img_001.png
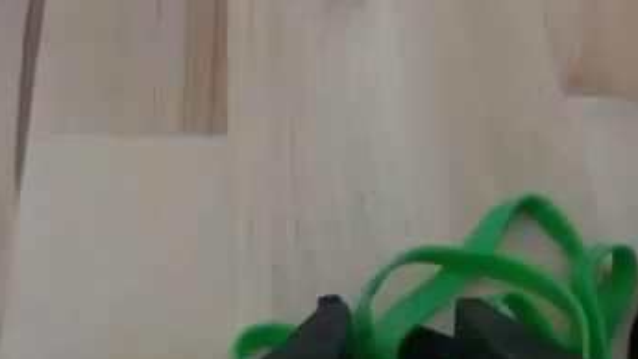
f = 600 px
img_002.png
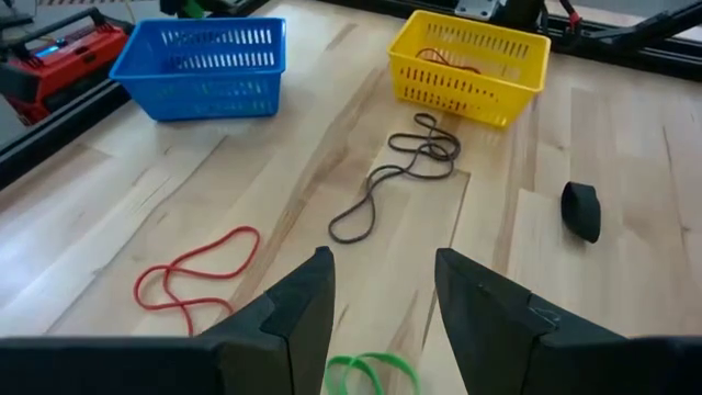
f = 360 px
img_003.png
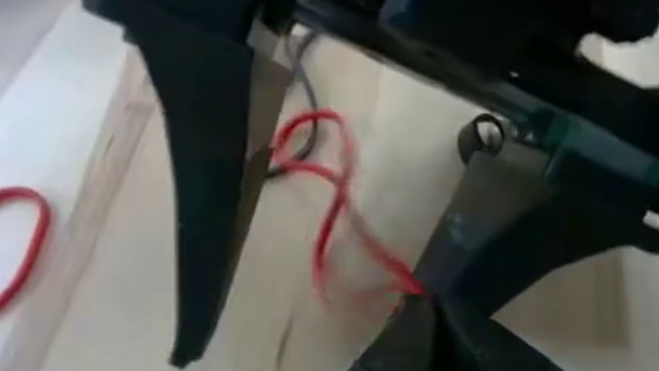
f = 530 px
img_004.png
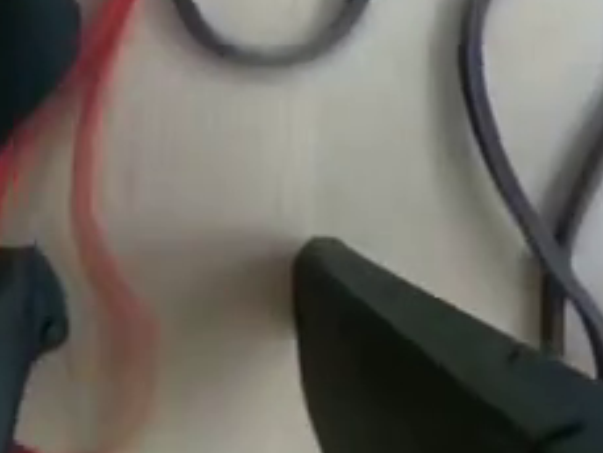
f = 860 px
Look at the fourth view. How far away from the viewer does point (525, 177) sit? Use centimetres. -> That's 12.3 centimeters.
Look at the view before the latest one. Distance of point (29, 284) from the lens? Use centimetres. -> Its depth is about 16.0 centimeters.
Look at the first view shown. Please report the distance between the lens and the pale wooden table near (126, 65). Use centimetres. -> It's roughly 14.5 centimeters from the lens.
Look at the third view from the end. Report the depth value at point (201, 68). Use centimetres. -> Depth: 40.8 centimeters.
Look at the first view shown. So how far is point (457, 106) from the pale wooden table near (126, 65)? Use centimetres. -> Roughly 8.1 centimeters.
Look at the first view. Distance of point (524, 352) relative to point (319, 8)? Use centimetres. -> I get 10.9 centimeters.
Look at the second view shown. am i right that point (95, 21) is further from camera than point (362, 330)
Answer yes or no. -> yes
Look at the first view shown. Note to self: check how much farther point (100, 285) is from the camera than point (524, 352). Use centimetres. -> About 4.4 centimeters further away.
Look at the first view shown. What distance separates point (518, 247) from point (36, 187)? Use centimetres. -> 10.7 centimeters
